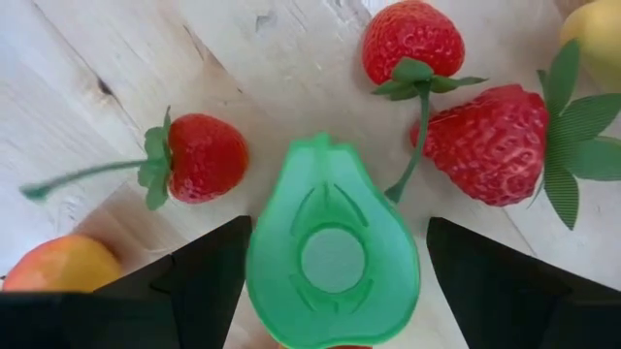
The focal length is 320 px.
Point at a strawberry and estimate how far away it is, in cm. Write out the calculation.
Location: (486, 136)
Edge pixels: (473, 197), (500, 87)
Size in the image = √((500 - 473)² + (197 - 87)²) = 113 px
Actual size ≈ 3.0 cm
Distance = focal length × actual size / size in the image = 320 × 3.0 / 113 = 8.5 cm
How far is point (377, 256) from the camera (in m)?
0.087
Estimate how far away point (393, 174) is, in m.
0.106
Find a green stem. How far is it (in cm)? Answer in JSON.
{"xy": [35, 192], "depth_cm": 10.8}
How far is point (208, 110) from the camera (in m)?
0.100
